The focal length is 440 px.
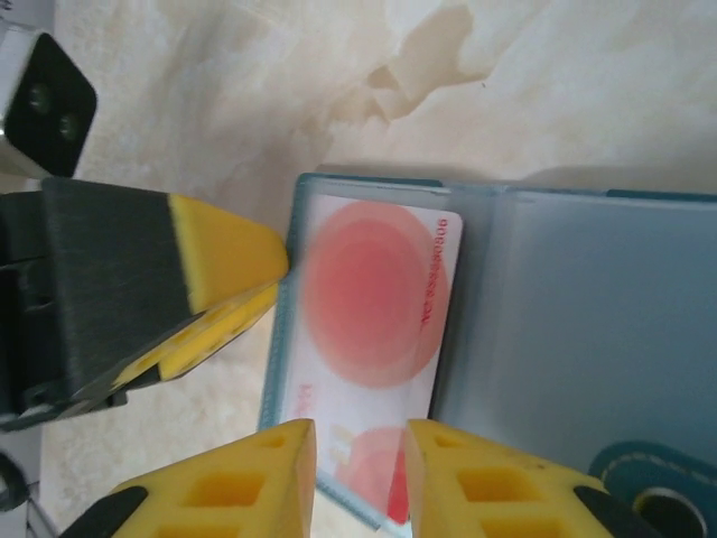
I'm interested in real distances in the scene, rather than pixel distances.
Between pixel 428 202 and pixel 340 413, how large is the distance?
0.069m

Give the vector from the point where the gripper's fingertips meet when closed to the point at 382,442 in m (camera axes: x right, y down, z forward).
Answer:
(0.006, 0.013, 0.032)

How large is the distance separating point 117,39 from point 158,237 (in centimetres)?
31.5

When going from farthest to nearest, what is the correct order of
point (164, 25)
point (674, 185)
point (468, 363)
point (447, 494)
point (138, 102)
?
point (138, 102) → point (164, 25) → point (468, 363) → point (674, 185) → point (447, 494)

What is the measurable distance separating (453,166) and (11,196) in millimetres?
122

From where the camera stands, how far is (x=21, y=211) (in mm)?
119

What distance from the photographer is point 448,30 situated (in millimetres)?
126

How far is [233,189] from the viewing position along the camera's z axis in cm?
20.8

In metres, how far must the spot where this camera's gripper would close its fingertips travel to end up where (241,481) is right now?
0.030

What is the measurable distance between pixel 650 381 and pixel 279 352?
112 millimetres

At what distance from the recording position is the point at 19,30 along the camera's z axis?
0.145m

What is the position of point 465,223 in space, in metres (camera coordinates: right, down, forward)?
(0.028, -0.013, 0.114)

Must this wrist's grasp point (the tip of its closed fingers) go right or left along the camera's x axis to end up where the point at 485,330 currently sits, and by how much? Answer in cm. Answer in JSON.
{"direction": "right", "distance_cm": 3.1}

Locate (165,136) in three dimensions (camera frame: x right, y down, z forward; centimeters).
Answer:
(-11.8, -8.4, 26.8)

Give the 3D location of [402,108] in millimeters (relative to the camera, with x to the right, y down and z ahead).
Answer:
(14, -52, 137)

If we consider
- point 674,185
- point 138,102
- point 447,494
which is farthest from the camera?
point 138,102

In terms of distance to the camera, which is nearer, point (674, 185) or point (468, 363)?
point (674, 185)

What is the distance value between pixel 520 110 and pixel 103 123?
1.197ft

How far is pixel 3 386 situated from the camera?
0.361ft

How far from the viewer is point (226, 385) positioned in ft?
0.676

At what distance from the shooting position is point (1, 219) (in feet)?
0.385

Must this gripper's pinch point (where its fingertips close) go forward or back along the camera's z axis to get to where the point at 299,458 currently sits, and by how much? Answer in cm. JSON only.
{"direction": "back", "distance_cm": 1.9}

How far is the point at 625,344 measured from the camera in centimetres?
8.8

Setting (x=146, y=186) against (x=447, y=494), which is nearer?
(x=447, y=494)

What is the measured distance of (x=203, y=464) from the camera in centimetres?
7.1

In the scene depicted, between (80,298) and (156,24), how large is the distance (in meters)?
0.252
